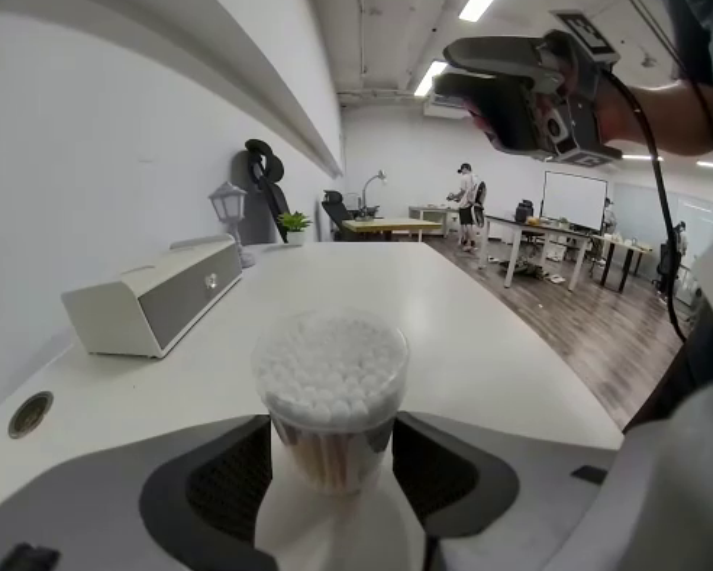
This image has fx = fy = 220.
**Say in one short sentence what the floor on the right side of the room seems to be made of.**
The floor seems to be made of wood or wood-look planks.

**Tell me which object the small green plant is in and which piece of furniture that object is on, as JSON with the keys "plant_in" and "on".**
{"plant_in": "white pot", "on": "white table"}

**What's the distance from my viewpoint to the surface at (374, 161)?**
4.41 m

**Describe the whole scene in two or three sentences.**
A clear container of white-tipped cotton swabs sits between two dark gripper jaws over a white table, with a cream and grey box-shaped device, a lantern-shaped ornament and a small potted plant further along the table. Behind it is a bright room with white walls, several work tables, a whiteboard and a person in a dark cap standing near a table. Another handheld device with a cable is held up at the upper right.

**Distance of the cotton swab container near (332, 386) from the lens?**
0.06 m

